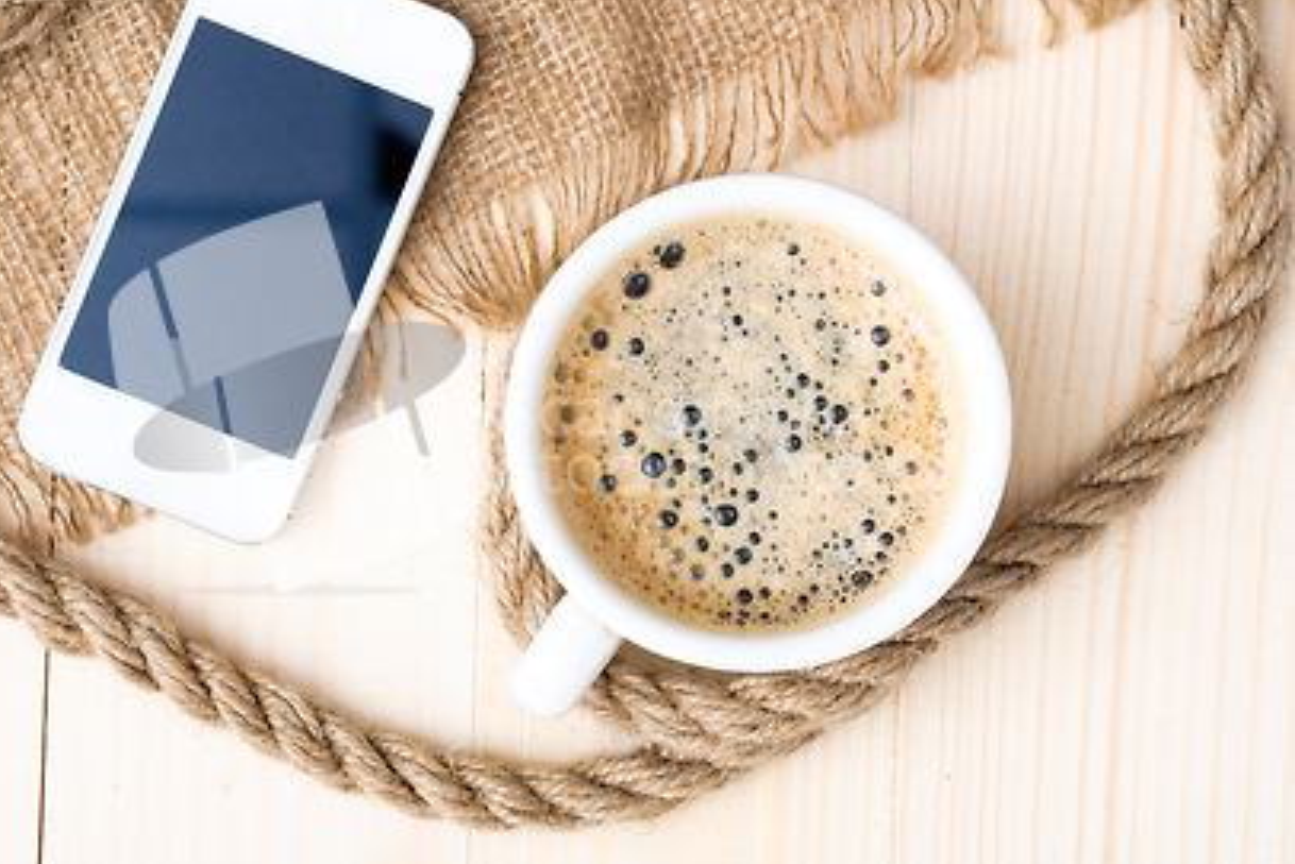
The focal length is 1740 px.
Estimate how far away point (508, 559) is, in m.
0.358
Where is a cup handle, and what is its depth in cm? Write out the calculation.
Pixel: (562, 661)
Edges: (527, 709), (594, 616)
Span in pixels = √((594 − 527)² + (709 − 616)²) = 115 px
Actual span ≈ 2.1 cm
Distance = focal length × actual span / span in pixels = 1740 × 2.1 / 115 = 31.8 cm
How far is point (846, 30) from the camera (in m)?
0.363
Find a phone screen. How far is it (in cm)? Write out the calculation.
Pixel: (247, 237)
Edges: (177, 412), (317, 65)
Span in pixels = √((317 − 177)² + (412 − 65)²) = 374 px
Actual span ≈ 7.7 cm
Distance = focal length × actual span / span in pixels = 1740 × 7.7 / 374 = 35.8 cm
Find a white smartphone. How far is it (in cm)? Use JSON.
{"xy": [244, 240], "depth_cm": 35.7}
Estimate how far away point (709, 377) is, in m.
0.329
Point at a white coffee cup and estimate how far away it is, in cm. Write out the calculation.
Pixel: (652, 629)
Edges: (511, 687), (939, 253)
Span in pixels = √((939 − 511)² + (687 − 253)²) = 610 px
Actual span ≈ 11.2 cm
Distance = focal length × actual span / span in pixels = 1740 × 11.2 / 610 = 31.9 cm
